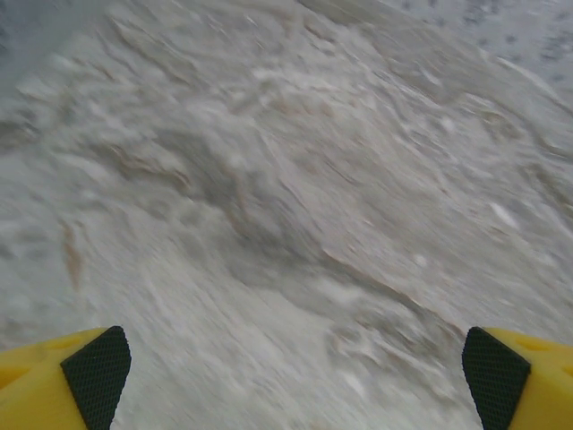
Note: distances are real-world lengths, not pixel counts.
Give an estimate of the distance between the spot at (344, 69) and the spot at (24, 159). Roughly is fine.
12 inches.
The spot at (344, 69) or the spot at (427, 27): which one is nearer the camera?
The spot at (344, 69).
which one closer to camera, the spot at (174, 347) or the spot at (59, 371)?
The spot at (59, 371).
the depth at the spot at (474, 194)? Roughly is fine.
14 inches.
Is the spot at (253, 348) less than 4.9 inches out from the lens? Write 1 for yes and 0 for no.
0
